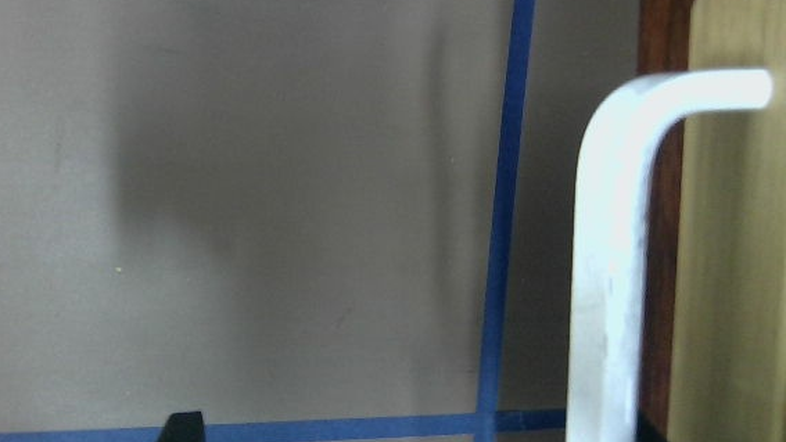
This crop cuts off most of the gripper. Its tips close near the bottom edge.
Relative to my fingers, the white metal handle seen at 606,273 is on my right.
